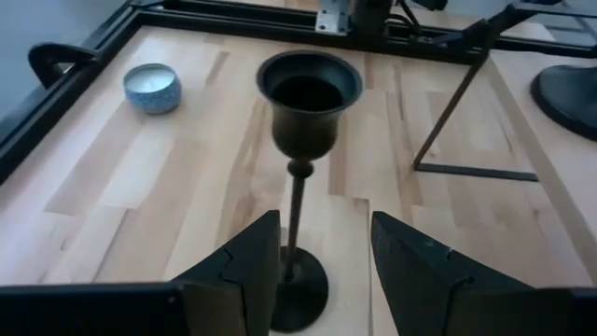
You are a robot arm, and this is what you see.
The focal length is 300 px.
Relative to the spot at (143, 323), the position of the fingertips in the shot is higher.
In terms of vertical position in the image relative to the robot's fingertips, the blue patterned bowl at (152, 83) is further up.
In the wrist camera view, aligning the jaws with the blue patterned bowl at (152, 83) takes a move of 18.3 cm left and 3.2 cm up.
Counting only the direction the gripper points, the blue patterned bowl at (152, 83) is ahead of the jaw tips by 26.4 cm.
